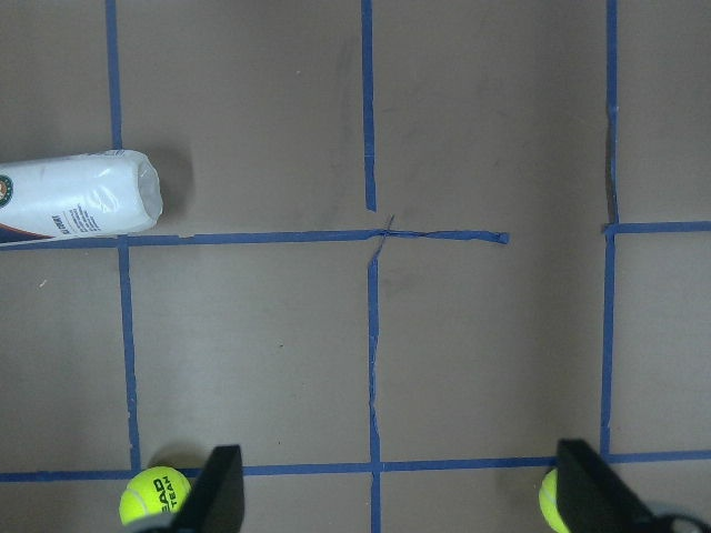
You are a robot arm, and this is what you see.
Prompt: Please report the distance between the lens and the spot at pixel (334,20).
Response: 0.490 m from the camera.

Prompt: Between the spot at pixel (168,150) and the spot at pixel (29,359), how far is it?
Response: Just about 0.252 m.

Prompt: what is distance between the spot at pixel (334,20) and the spot at pixel (467,104)
Response: My estimate is 0.149 m.

Prompt: Let me know whether the spot at pixel (29,359) is farther from the camera than 1 m. (Y/N)
Response: N

Prompt: Give me the depth of the spot at pixel (486,109).
Response: The spot at pixel (486,109) sits about 0.500 m away.

